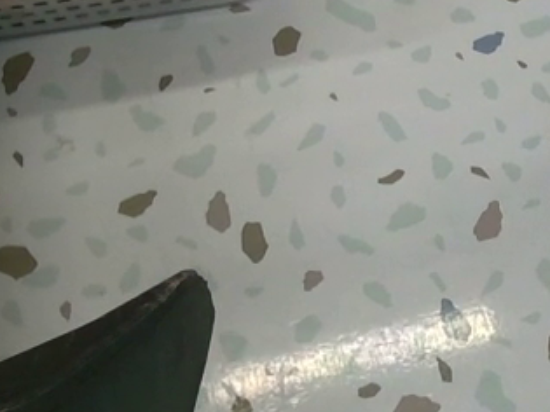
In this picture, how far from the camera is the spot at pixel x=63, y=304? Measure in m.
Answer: I'd say 0.337 meters.
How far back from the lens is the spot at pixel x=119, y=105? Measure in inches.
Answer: It's roughly 14.5 inches from the lens.
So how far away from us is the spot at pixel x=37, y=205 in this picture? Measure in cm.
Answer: 35.5 centimeters.
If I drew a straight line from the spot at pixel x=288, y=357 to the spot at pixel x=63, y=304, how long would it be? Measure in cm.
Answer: roughly 10.7 centimeters
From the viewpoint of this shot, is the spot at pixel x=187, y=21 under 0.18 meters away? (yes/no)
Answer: No
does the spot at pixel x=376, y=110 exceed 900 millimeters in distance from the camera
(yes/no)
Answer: No
